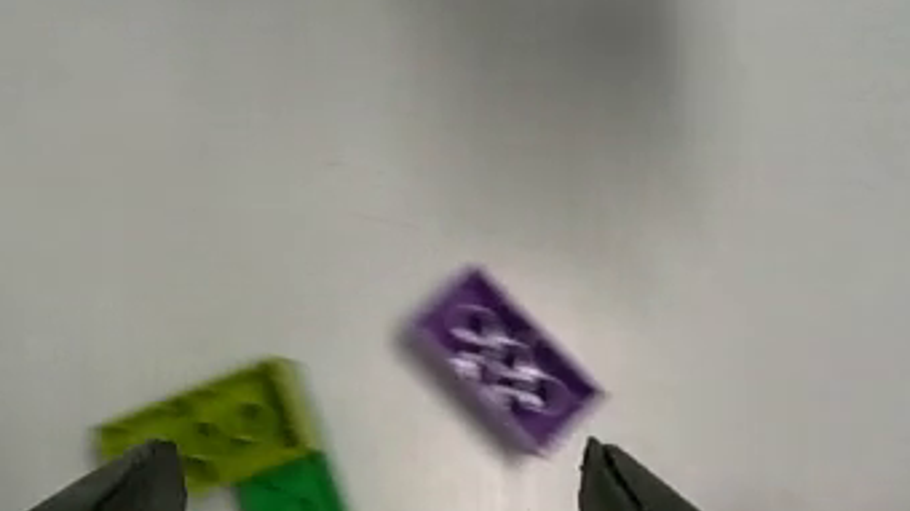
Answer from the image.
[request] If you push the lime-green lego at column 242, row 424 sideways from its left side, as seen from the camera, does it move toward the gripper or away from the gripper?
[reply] toward the gripper
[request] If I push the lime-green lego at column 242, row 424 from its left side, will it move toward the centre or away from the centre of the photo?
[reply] toward the centre
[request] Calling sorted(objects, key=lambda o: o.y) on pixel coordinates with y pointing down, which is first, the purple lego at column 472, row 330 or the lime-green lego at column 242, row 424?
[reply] the purple lego
